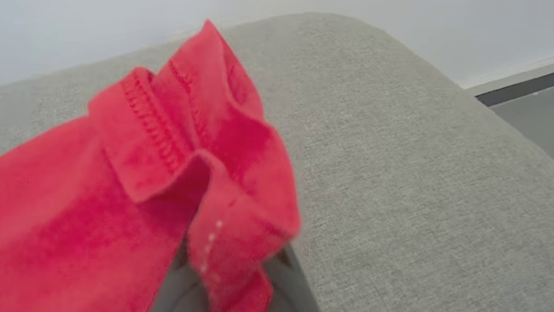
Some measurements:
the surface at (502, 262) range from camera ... 17cm
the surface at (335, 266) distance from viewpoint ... 17cm
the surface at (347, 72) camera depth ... 27cm
